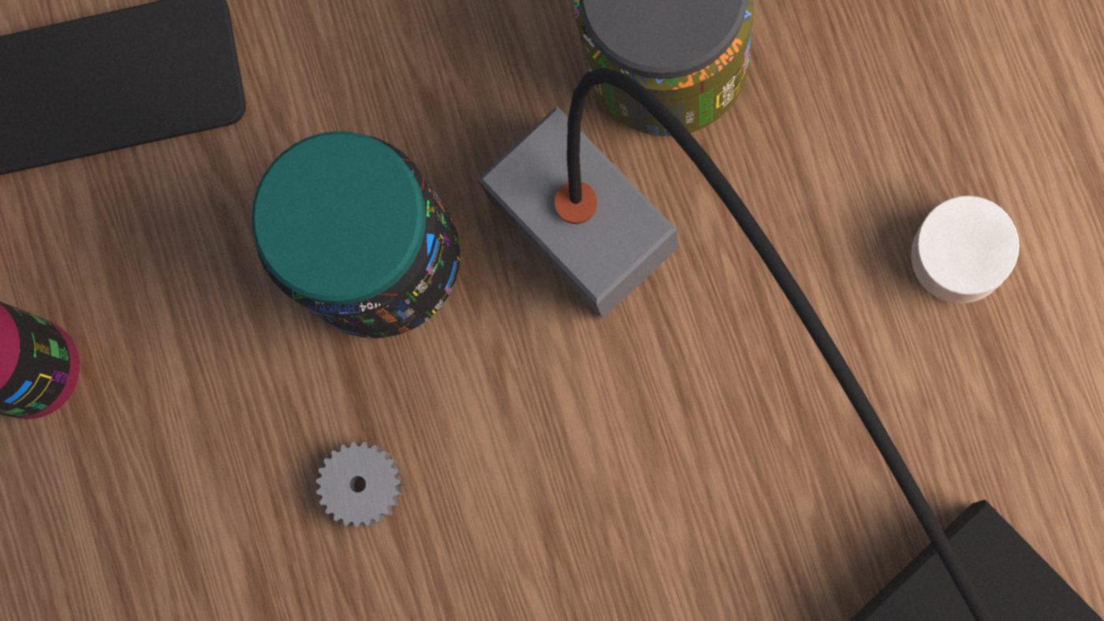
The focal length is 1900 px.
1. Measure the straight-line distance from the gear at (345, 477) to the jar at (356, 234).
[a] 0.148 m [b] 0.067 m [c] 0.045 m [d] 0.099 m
[a] 0.148 m
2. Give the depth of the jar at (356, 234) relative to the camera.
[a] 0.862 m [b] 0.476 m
[a] 0.862 m
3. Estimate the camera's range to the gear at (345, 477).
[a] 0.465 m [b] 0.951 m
[b] 0.951 m
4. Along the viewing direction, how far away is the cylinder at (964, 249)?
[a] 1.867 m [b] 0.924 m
[b] 0.924 m
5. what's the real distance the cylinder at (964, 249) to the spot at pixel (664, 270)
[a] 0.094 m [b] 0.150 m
[b] 0.150 m
